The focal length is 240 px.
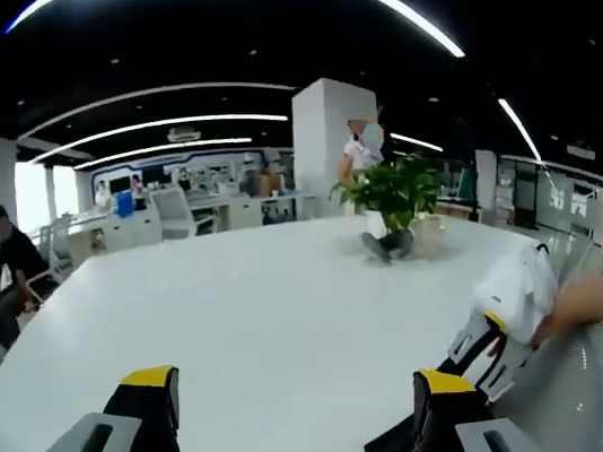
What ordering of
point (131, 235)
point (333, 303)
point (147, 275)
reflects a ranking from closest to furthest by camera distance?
point (333, 303), point (147, 275), point (131, 235)

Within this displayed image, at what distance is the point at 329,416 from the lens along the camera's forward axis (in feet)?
0.673

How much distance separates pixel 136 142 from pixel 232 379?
219.26 inches

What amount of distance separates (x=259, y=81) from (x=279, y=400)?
3681mm

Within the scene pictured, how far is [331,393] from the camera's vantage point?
241 mm

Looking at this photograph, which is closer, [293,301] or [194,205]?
[293,301]

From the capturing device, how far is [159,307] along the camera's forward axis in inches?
17.32

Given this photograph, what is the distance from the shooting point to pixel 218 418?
19.5 centimetres

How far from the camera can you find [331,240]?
3.072ft

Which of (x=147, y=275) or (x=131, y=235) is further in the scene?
(x=131, y=235)

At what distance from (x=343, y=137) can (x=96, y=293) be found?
3.242 m

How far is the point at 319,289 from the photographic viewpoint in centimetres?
52.7

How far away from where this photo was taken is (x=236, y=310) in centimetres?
44.5

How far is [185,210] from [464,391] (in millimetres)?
2140

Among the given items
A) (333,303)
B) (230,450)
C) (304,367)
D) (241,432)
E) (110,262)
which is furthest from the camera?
(110,262)

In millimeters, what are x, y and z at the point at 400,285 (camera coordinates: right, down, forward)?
(238, 138, 525)

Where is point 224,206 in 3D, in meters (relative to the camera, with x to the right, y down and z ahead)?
(-0.923, -0.249, 2.756)

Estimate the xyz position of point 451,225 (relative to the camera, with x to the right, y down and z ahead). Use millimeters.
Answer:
(877, -26, 1208)

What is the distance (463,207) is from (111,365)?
2.032m

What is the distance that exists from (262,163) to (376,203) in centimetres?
456.6

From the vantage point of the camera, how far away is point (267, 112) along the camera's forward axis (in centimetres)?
430.7

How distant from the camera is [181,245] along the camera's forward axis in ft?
3.048
